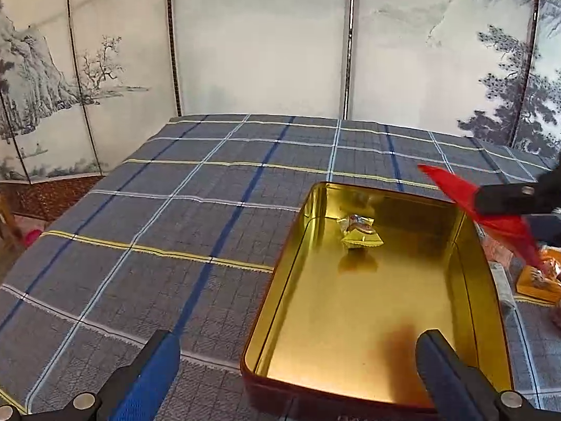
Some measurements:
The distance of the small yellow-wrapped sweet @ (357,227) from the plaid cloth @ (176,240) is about 19.7cm.
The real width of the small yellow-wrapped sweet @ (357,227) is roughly 3.3cm.
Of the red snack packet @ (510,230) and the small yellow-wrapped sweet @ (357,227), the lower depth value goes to the red snack packet.
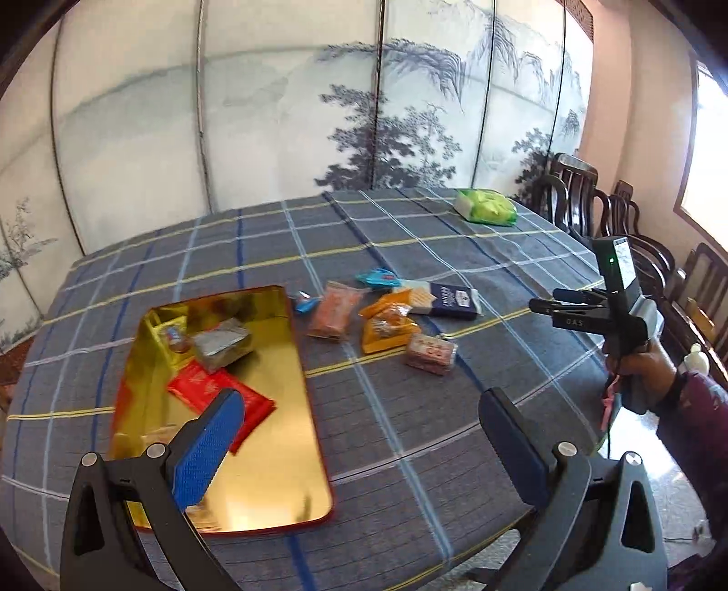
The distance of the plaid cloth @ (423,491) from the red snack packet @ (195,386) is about 22.4cm.
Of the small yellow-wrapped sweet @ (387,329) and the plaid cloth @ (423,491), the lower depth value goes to the plaid cloth.
